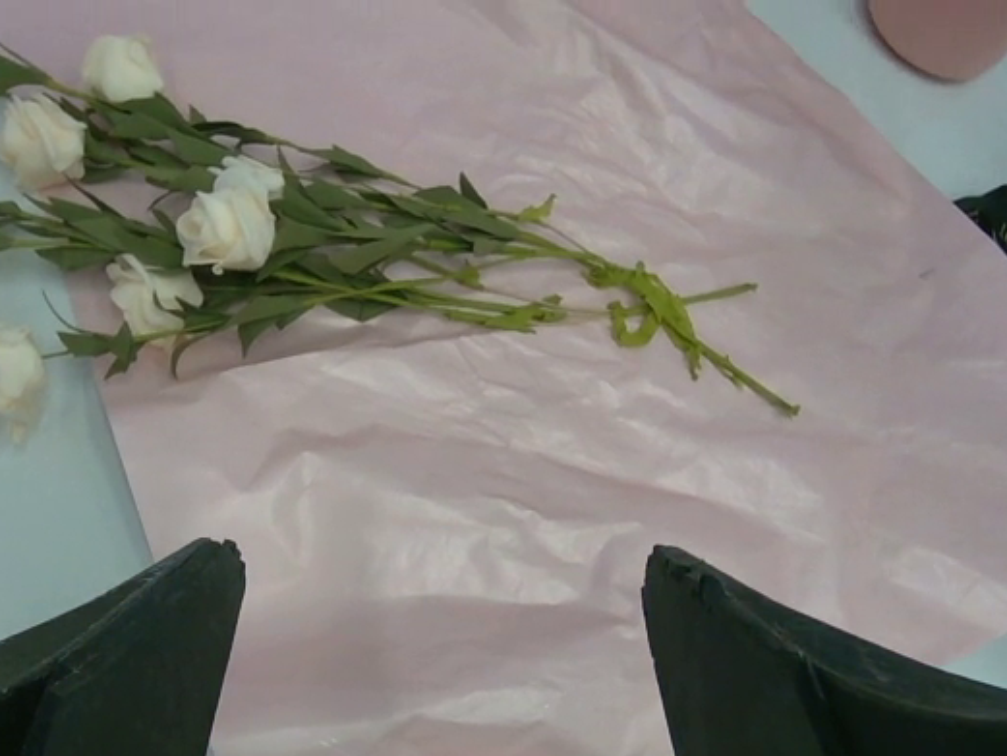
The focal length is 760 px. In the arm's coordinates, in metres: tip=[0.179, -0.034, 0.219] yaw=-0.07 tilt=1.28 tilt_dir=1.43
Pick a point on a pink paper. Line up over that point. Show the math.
Pink paper: at (447, 497)
Where the gripper would land: (338, 680)
Error right in the image ≈ 0.048 m
Error up in the image ≈ 0.088 m
Image right, in the arm's axes = (cos(yaw), sin(yaw)) = (cos(-0.07), sin(-0.07)) = (0.998, -0.070)
Image up, in the arm's axes = (-sin(yaw), cos(yaw)) = (0.070, 0.998)
Move = error right * image right + error up * image up = 0.048 * (0.998, -0.070) + 0.088 * (0.070, 0.998) = (0.054, 0.084) m
New position = tip + move = (0.179, -0.034) + (0.054, 0.084) = (0.233, 0.050) m
Distance to move = sqrt(0.054^2 + 0.084^2) = 0.100 m
Already lined up (within 0.02 m)? 0.100 >= 0.02, so no
